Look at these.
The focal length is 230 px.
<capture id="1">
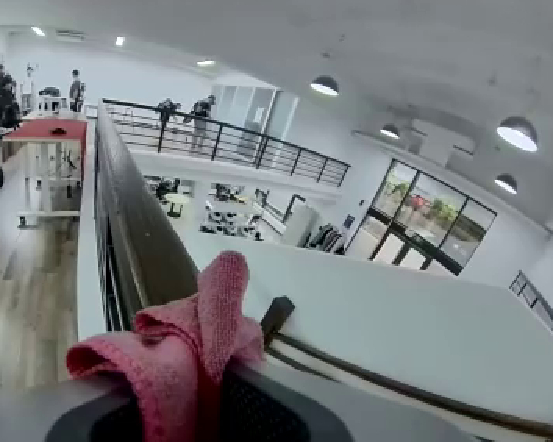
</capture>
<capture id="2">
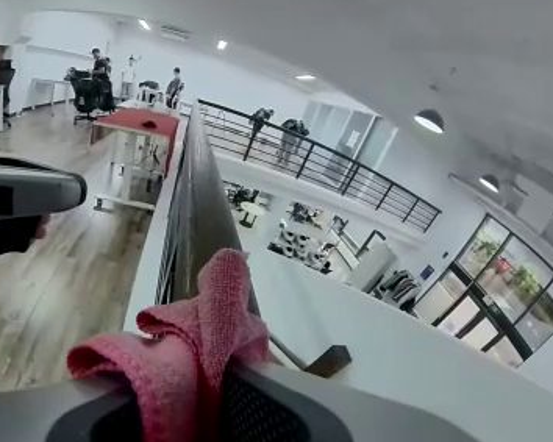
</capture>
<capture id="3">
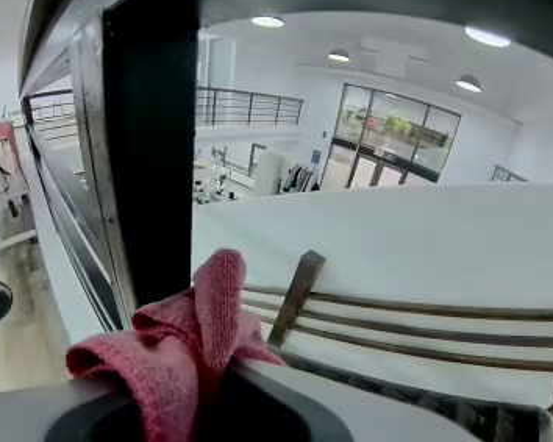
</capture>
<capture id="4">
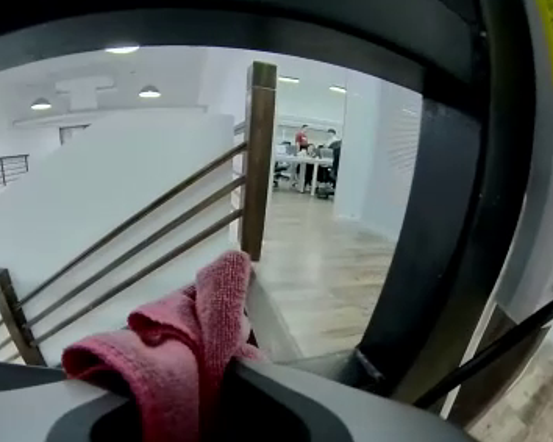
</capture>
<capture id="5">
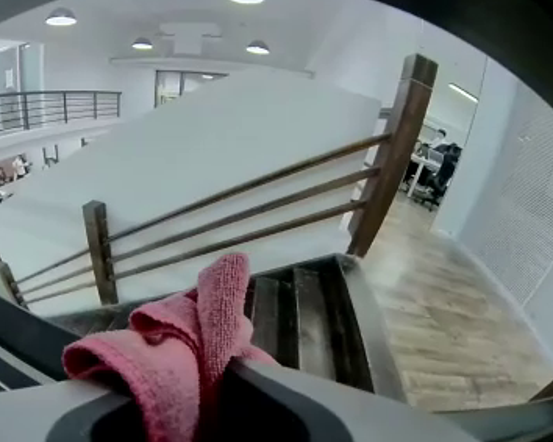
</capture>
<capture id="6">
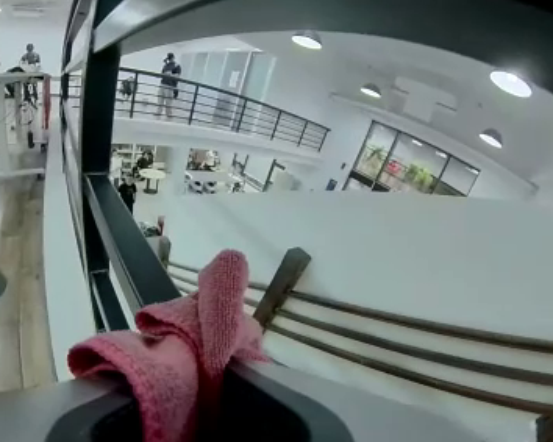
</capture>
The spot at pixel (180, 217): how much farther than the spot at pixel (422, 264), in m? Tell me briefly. 1.61 m behind.
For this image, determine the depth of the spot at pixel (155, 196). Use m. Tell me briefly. About 6.80 m.
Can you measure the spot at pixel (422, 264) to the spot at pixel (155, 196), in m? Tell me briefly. My estimate is 7.31 m.
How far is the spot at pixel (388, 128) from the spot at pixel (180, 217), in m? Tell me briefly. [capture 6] I get 6.15 m.
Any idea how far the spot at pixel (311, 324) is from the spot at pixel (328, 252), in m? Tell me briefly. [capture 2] 4.90 m
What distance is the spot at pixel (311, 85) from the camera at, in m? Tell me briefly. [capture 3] The depth is 6.65 m.
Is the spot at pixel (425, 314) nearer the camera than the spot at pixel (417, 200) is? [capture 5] yes
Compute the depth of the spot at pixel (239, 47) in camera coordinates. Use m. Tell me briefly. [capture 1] Somewhere near 3.76 m.
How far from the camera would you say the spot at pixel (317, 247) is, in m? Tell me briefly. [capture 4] It's 1.88 m away.
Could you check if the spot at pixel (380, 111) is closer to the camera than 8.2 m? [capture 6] yes
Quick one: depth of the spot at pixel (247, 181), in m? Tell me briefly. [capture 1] 5.26 m, roughly.
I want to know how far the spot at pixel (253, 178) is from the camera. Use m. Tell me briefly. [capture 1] Its depth is about 5.27 m.
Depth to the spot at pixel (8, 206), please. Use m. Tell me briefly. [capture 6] Estimated at 0.74 m.
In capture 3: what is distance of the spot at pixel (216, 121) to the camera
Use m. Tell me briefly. Estimated at 5.02 m.
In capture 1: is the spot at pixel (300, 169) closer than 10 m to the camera yes
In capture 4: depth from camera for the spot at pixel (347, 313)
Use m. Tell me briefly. 1.09 m or so.
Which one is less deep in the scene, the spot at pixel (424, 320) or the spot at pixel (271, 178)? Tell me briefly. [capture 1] The spot at pixel (424, 320) is nearer the lens.
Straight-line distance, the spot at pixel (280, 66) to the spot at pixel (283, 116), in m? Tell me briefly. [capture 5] It comes to 5.02 m.
